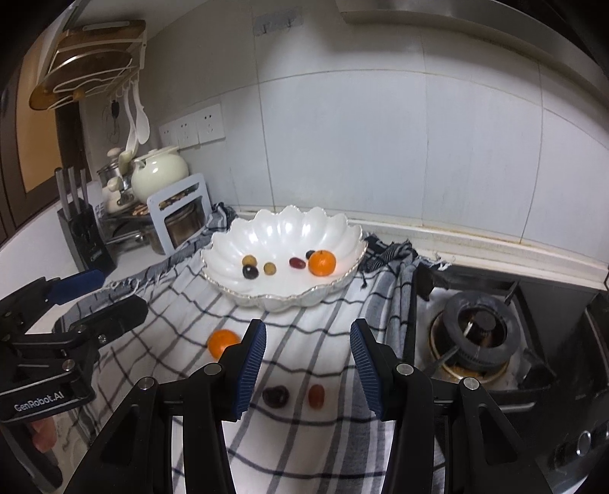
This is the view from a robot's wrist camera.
[INFO] estimated depth of the gas burner at pixel (476, 334) (m): 0.223
[INFO] straight-line distance the gas burner at pixel (476, 334) to the point at (459, 249) (m): 0.258
[INFO] camera depth of the point at (166, 316) (m): 0.346
